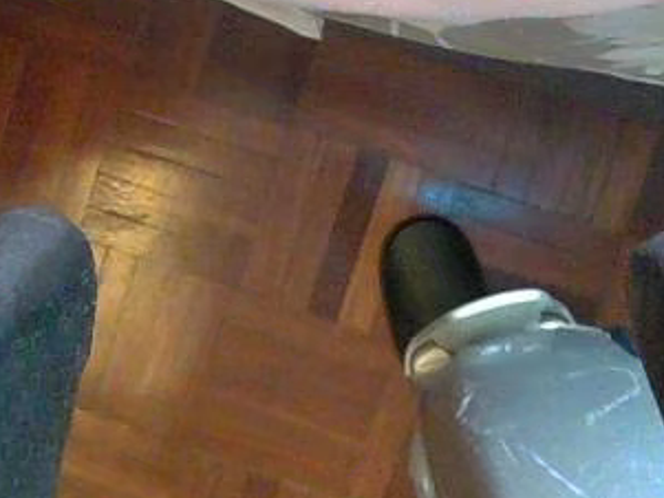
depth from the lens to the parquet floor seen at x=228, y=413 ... 67.4 cm
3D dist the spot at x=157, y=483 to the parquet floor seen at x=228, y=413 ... 7.7 cm
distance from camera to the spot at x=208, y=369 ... 67.1 cm
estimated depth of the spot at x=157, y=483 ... 68.2 cm
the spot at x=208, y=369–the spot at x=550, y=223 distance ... 27.2 cm
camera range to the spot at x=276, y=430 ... 67.4 cm
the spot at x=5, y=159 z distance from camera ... 66.0 cm
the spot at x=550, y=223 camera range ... 65.2 cm
